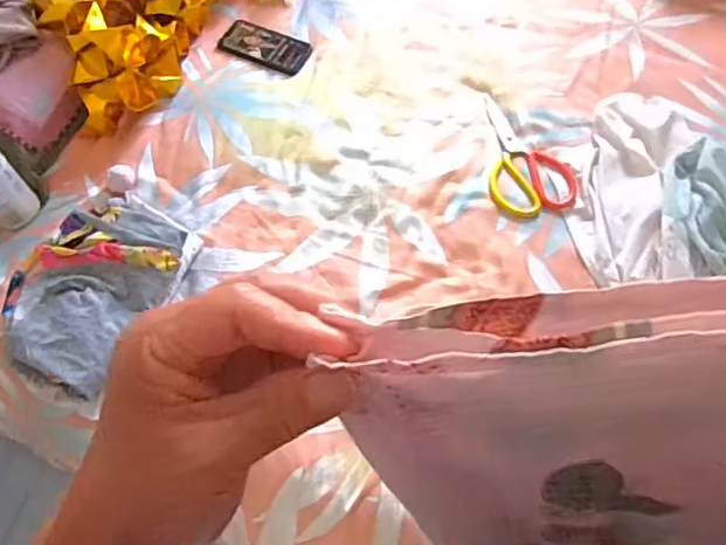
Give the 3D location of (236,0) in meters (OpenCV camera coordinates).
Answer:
(-0.219, -0.475, 1.065)

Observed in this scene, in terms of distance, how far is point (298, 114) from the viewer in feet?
3.20

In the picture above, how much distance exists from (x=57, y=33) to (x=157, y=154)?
246mm

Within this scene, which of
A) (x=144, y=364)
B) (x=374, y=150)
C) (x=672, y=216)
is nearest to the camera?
(x=144, y=364)

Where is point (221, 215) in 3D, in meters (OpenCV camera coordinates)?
(-0.204, -0.084, 0.915)

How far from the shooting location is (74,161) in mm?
937

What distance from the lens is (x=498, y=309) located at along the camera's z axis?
0.737 ft

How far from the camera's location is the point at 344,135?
96.3 centimetres

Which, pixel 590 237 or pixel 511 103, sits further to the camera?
pixel 511 103

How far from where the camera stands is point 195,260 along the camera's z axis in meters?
0.86

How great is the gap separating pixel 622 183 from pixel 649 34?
31.3 cm

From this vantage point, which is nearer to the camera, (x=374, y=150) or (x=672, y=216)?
(x=672, y=216)

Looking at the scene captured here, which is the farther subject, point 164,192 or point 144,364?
point 164,192

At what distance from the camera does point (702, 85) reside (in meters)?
1.04

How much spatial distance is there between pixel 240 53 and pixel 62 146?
32.8 centimetres

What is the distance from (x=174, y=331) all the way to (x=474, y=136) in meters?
0.82

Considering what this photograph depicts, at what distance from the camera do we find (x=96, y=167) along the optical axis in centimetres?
95.7

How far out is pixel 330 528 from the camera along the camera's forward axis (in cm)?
77.9

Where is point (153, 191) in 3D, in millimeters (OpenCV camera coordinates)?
(-304, -119, 909)

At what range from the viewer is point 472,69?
1.05m

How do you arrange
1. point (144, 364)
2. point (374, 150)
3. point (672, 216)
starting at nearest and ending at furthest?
point (144, 364) < point (672, 216) < point (374, 150)

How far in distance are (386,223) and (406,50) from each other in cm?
33.2

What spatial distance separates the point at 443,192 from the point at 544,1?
0.43 meters
